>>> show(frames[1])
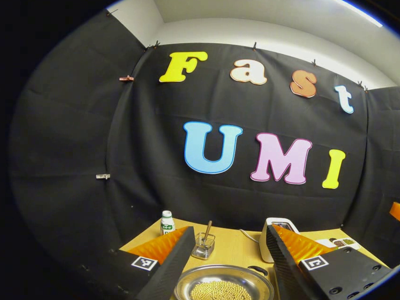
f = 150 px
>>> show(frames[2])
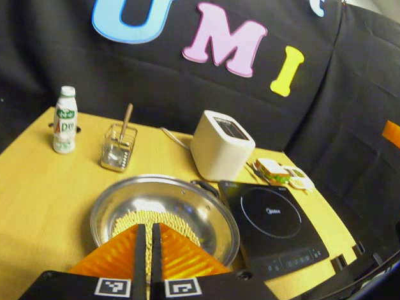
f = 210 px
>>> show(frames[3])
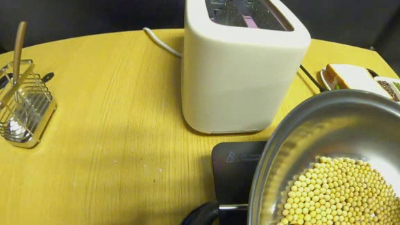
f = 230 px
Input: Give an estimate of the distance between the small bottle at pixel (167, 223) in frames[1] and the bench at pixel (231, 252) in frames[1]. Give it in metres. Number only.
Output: 0.317
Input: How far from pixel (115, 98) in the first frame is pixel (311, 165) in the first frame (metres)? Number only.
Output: 1.366
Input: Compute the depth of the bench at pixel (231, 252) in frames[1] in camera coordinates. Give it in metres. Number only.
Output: 0.505
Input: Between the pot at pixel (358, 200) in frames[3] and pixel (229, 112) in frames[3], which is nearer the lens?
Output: pot at pixel (358, 200) in frames[3]
